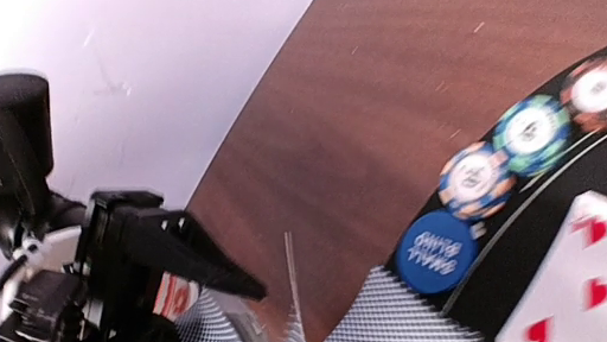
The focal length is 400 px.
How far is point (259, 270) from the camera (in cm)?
33.7
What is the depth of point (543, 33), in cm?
21.6
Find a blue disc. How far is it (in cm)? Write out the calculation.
Pixel: (438, 249)
Edge pixels: (413, 290), (456, 218)
Apparent size = √((456 - 413)² + (290 - 218)²) = 84 px
Physical size ≈ 4.6 cm
Distance = focal length · physical size / apparent size = 400 · 4.6 / 84 = 21.9 cm
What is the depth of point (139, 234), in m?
0.187
